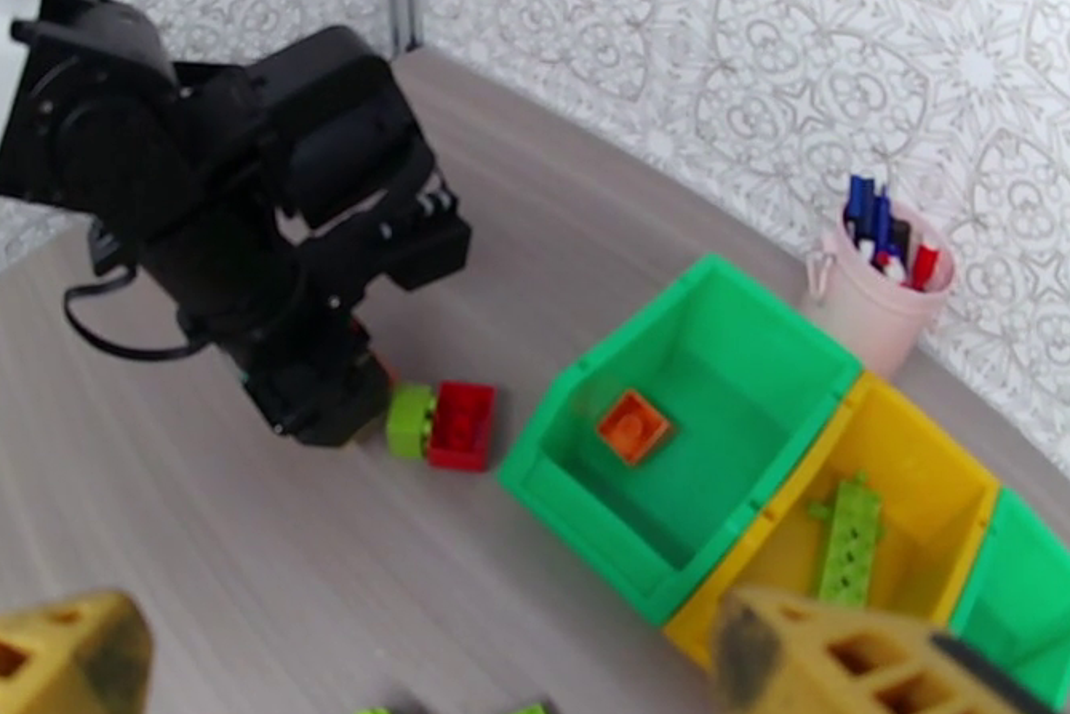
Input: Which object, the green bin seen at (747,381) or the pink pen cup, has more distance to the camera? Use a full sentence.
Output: Between the green bin seen at (747,381) and the pink pen cup, the one lying at greater depth is the green bin.
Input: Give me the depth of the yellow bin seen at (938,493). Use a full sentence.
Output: The range from the camera to the yellow bin seen at (938,493) is 29.1 centimeters.
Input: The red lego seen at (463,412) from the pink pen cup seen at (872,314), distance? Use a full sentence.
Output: The vector from the red lego seen at (463,412) to the pink pen cup seen at (872,314) has a length of 25.6 centimeters.
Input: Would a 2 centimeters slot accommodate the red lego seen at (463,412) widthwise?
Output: No
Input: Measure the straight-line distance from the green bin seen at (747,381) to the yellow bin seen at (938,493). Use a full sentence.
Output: The Euclidean distance from the green bin seen at (747,381) to the yellow bin seen at (938,493) measures 15.3 centimeters.
